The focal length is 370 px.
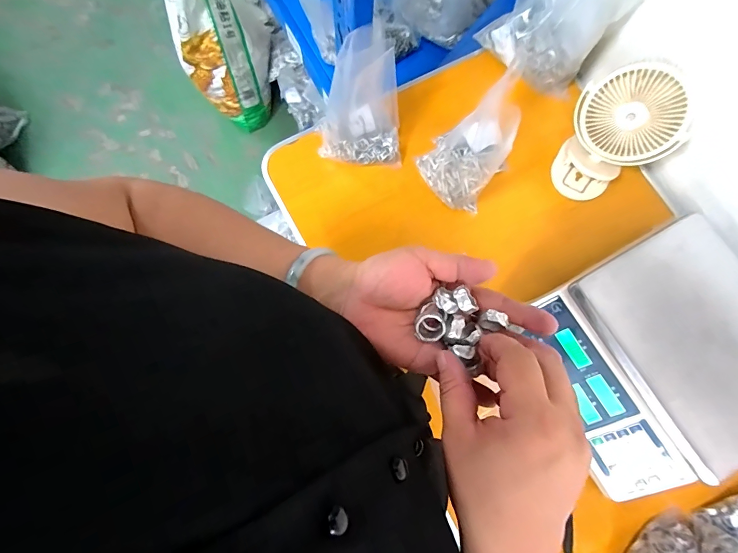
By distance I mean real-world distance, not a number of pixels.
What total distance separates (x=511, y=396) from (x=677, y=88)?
21.21 inches

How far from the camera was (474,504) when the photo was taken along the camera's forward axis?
0.18 metres

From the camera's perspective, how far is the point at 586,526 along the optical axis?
0.55 meters

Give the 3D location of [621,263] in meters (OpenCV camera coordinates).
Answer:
(0.342, -0.018, 0.497)

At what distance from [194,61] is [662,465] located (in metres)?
1.50

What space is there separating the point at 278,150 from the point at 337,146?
105 millimetres

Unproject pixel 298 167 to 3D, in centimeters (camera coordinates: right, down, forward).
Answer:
(-12.4, -19.0, 64.0)

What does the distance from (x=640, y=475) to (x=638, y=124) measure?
1.606ft

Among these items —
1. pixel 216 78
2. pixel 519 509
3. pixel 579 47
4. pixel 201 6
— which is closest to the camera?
pixel 519 509

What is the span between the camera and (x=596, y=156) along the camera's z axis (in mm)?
599

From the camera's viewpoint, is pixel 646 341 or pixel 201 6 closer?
pixel 646 341

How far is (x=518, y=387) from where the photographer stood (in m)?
0.19

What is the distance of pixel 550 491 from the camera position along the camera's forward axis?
17.4 centimetres

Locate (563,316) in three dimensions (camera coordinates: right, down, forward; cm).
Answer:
(27.7, 5.7, 52.3)

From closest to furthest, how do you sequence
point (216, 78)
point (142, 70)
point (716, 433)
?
point (716, 433), point (216, 78), point (142, 70)

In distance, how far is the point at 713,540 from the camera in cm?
47.6

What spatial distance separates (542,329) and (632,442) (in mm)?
395

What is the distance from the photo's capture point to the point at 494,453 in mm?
183

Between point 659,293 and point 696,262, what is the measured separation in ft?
0.21

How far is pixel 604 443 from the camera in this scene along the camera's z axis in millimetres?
511

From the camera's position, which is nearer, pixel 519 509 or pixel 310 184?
pixel 519 509

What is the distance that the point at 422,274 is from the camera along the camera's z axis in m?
0.25

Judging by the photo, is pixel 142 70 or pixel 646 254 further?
pixel 142 70
